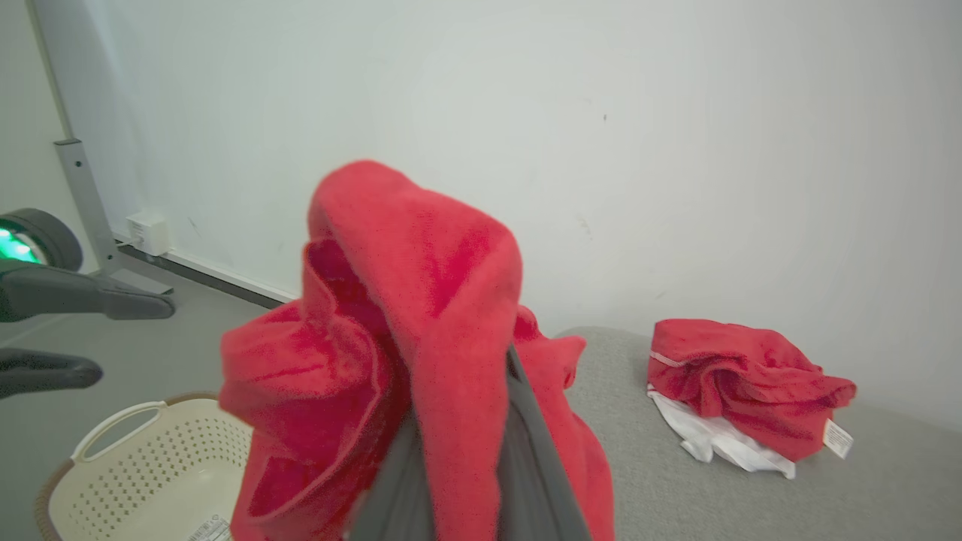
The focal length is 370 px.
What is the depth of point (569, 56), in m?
0.50
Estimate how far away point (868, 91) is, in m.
0.41
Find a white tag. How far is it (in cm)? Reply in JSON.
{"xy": [836, 438], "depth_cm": 31.3}
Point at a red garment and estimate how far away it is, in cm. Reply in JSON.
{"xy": [730, 369], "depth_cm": 31.3}
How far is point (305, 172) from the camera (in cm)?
72.5
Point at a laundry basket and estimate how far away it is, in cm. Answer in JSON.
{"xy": [152, 489], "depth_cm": 52.6}
